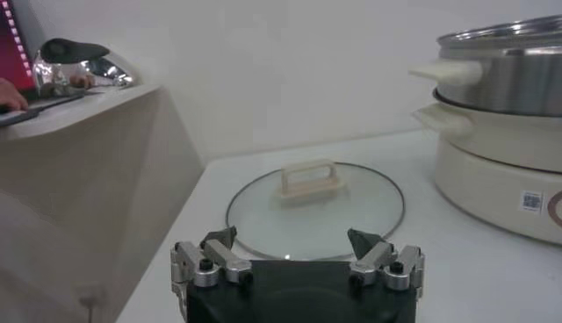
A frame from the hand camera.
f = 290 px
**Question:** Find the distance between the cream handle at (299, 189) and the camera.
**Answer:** 458 mm

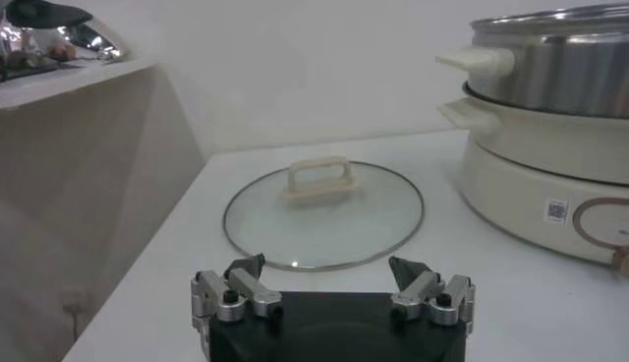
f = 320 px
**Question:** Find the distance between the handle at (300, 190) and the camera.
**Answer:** 450 mm

